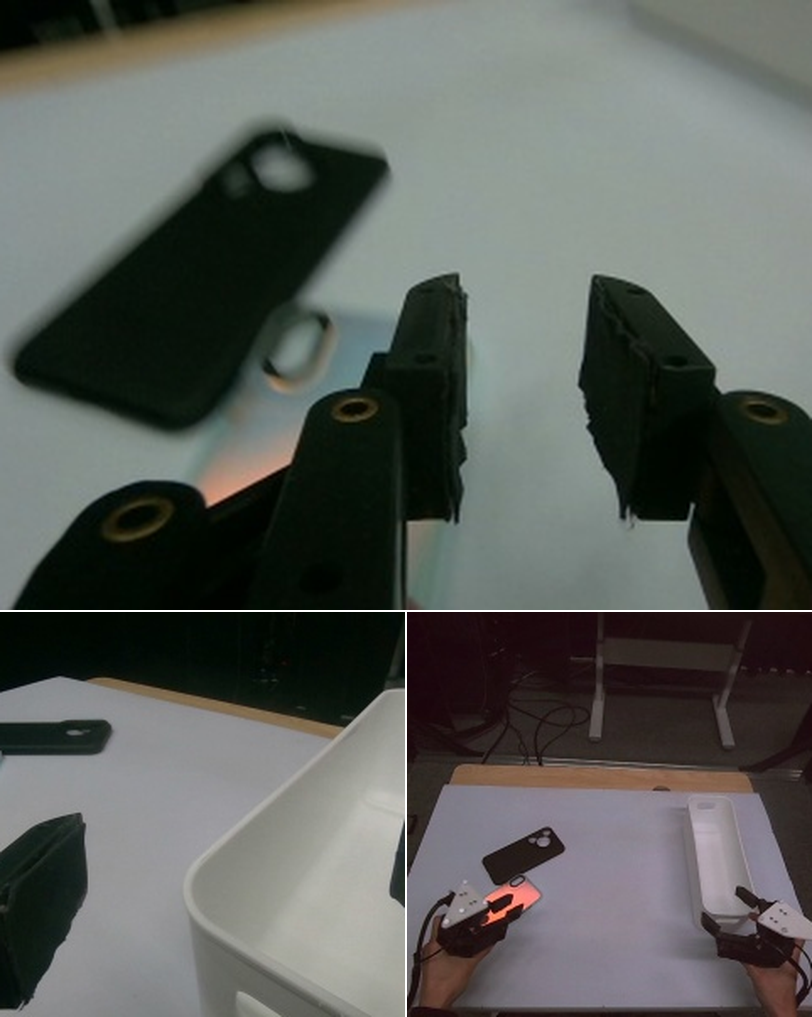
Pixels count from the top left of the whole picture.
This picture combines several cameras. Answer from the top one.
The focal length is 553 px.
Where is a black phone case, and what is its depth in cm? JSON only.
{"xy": [191, 305], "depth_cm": 19.0}
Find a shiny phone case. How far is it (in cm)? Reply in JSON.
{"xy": [252, 430], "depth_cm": 17.1}
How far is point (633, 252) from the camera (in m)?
0.23
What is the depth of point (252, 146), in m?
0.25
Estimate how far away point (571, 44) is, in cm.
35.4
